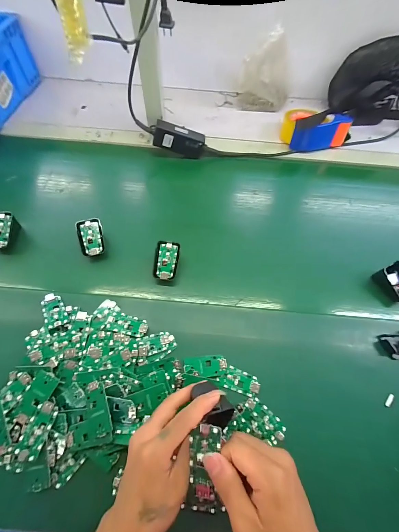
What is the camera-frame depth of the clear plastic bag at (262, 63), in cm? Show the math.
Edges: (278, 25), (273, 112)
True size across the view ≈ 22.9 cm
Size in the image = √((278 − 273)² + (112 − 25)²) = 87 px
Focal length ≈ 250 px
Depth = focal length × true size ÷ size in the image = 250 × 22.9 ÷ 87 = 65.8 cm
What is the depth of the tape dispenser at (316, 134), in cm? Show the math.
Edges: (281, 126), (348, 134)
True size across the view ≈ 17.1 cm
Size in the image = √((348 − 281)² + (134 − 126)²) = 67 px
Depth = focal length × true size ÷ size in the image = 250 × 17.1 ÷ 67 = 63.8 cm
